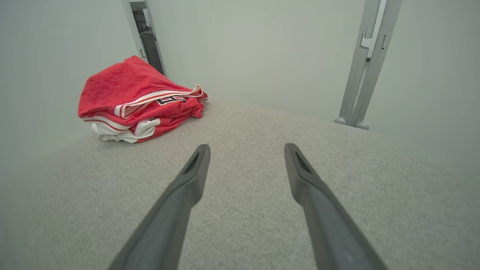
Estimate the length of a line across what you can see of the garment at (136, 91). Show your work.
Real size ≈ 15.5 cm
Edge pixels: (123, 61), (156, 136)
Size in pixels = √((156 − 123)² + (136 − 61)²) = 82 px
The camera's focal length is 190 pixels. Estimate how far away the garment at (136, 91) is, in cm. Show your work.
Depth = focal length × real size ÷ size in pixels = 190 × 15.5 ÷ 82 = 35.9 cm
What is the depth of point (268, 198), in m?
0.218
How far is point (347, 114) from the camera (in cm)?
63.0
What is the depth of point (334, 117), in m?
0.658
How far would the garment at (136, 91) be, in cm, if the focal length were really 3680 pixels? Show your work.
Depth = focal length × real size ÷ size in pixels = 3680 × 15.5 ÷ 82 = 695.6 cm
